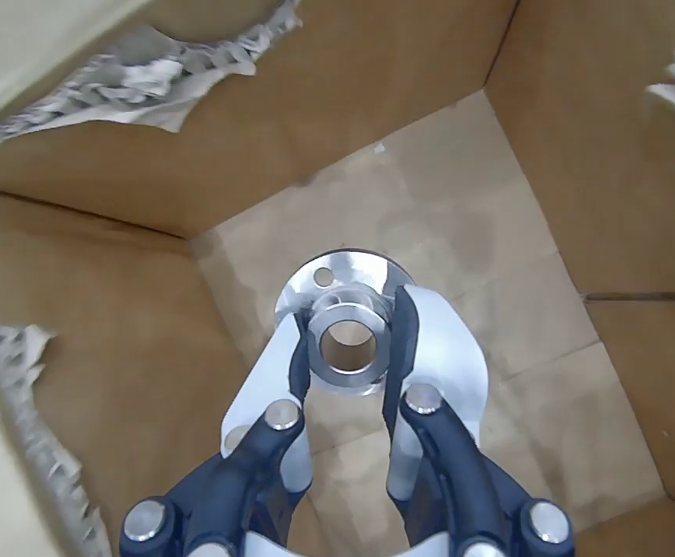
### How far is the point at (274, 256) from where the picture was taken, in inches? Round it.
10 in

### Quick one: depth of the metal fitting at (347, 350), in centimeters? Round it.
13 cm

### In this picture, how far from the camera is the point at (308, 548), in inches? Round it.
9 in

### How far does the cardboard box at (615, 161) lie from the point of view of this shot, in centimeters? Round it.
14 cm

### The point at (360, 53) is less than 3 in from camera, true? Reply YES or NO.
NO

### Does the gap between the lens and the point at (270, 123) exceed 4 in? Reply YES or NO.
YES

